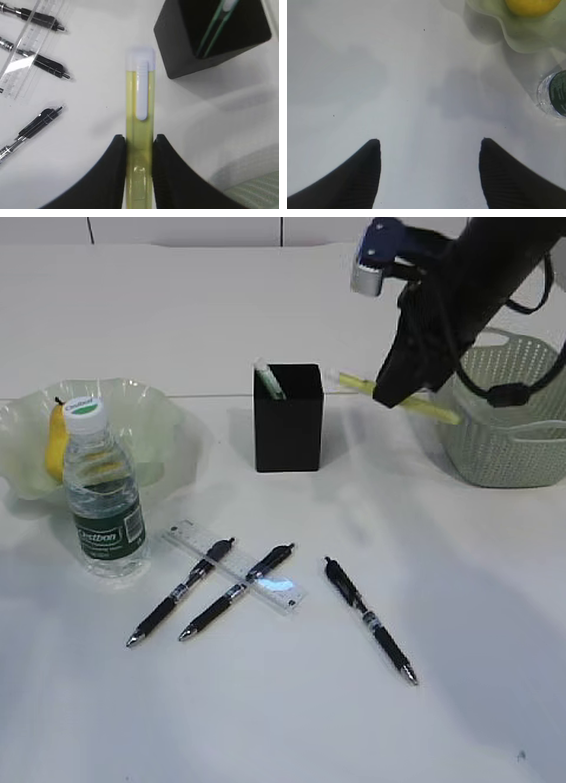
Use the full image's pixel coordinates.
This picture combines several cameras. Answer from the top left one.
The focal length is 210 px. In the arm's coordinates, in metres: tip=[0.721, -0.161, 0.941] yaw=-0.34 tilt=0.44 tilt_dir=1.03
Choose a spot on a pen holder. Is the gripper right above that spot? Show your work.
Pen holder: at (183, 48)
Going straight down, the gripper lands at: (138, 141)
Offset right in the picture ≈ 0.051 m
Offset up in the picture ≈ 0.070 m
Picture right, in the arm's axes = (cos(yaw), sin(yaw)) = (cos(-0.34), sin(-0.34)) = (0.943, -0.333)
Picture up, in the arm's axes = (-sin(yaw), cos(yaw)) = (0.333, 0.943)
Move = offset right * picture right + offset up * picture up = 0.051 * (0.943, -0.333) + 0.070 * (0.333, 0.943) = (0.071, 0.049) m
New position = tip + move = (0.721, -0.161) + (0.071, 0.049) = (0.792, -0.112) m
Length of the move = sqrt(0.071^2 + 0.049^2) = 0.086 m
Lined up (within 0.02 m)? 0.086 >= 0.02, so no
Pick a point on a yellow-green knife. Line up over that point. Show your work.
Yellow-green knife: at (139, 100)
Going straight down, the gripper lands at: (138, 141)
Offset right in the picture ≈ -0.001 m
Offset up in the picture ≈ 0.023 m
Picture right, in the arm's axes = (cos(yaw), sin(yaw)) = (cos(-0.34), sin(-0.34)) = (0.943, -0.333)
Picture up, in the arm's axes = (-sin(yaw), cos(yaw)) = (0.333, 0.943)
Move = offset right * picture right + offset up * picture up = -0.001 * (0.943, -0.333) + 0.023 * (0.333, 0.943) = (0.007, 0.022) m
New position = tip + move = (0.721, -0.161) + (0.007, 0.022) = (0.728, -0.139) m
Length of the move = sqrt(0.007^2 + 0.022^2) = 0.023 m
Lined up before moving (within 0.02 m)? 0.023 >= 0.02, so no
